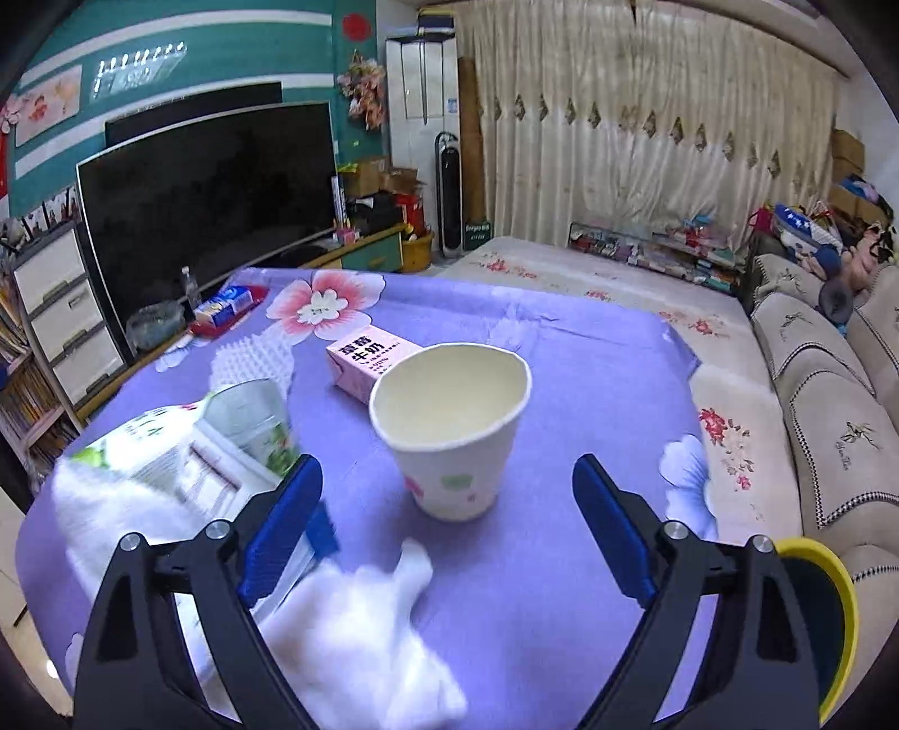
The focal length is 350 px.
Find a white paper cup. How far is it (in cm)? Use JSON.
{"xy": [448, 406], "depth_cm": 17.6}
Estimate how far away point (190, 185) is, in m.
1.13
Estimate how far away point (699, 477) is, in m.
0.19
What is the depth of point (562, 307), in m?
0.35
